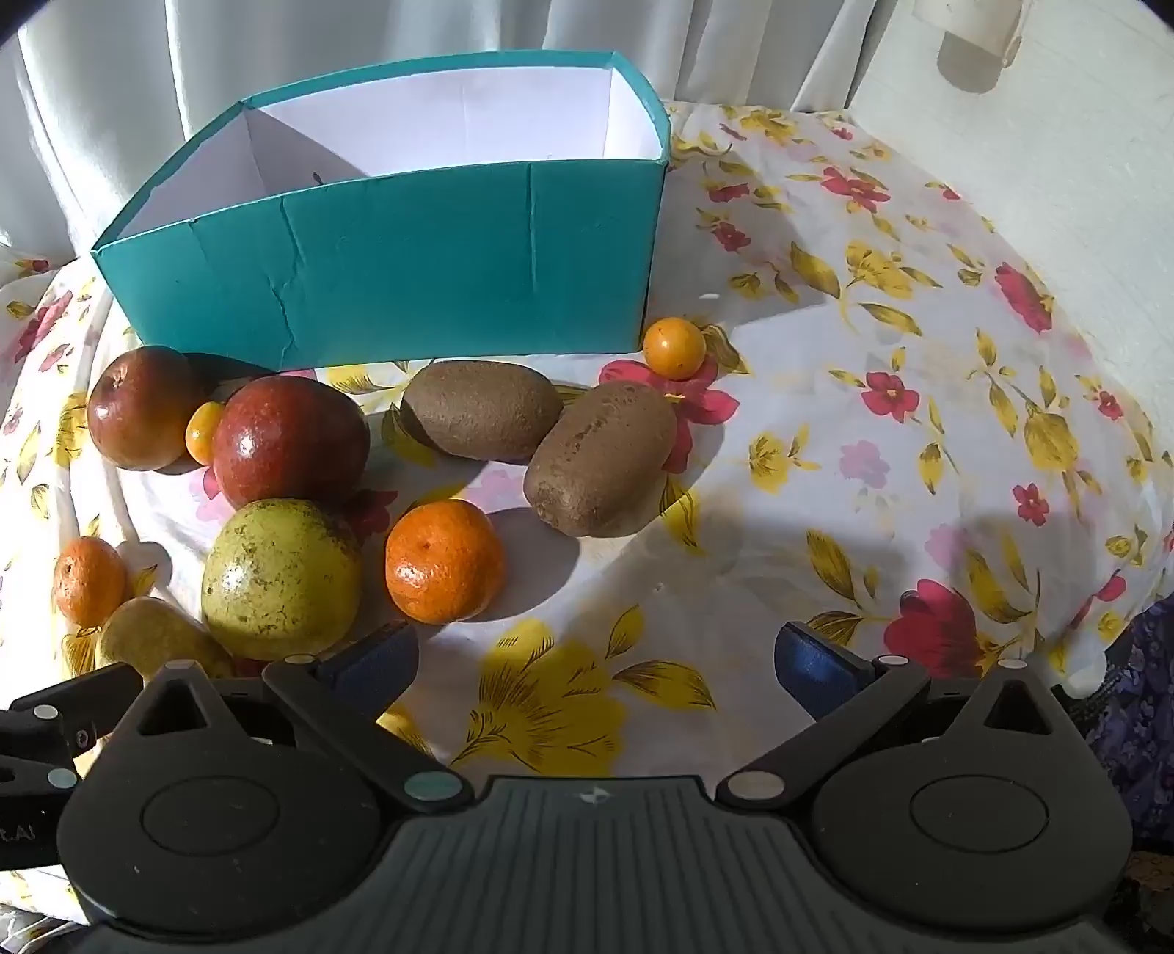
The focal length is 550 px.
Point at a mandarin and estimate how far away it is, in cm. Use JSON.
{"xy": [446, 555], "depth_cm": 17.7}
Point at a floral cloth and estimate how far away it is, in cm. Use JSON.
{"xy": [907, 461], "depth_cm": 25.2}
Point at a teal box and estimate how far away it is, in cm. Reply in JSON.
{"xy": [475, 203], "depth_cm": 18.7}
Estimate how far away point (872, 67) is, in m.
0.437
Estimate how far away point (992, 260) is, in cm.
36.9
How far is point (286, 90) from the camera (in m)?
0.262
